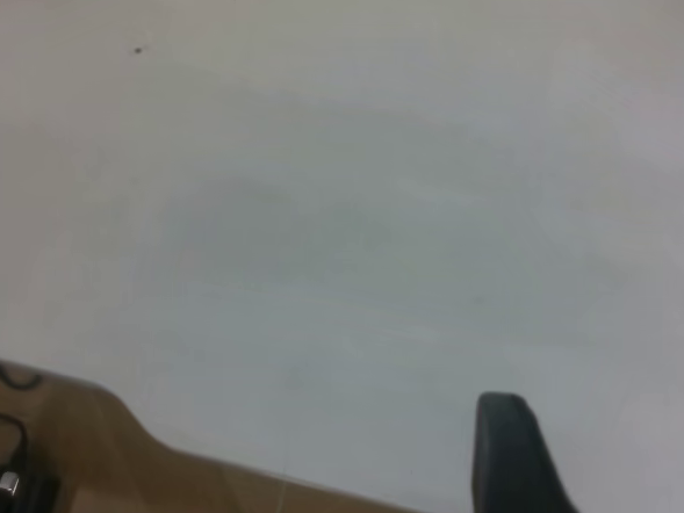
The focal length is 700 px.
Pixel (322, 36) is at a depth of 52.8 cm.
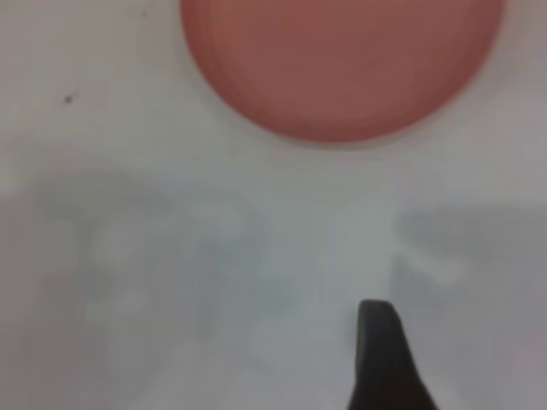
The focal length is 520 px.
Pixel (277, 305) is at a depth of 33.1 cm.
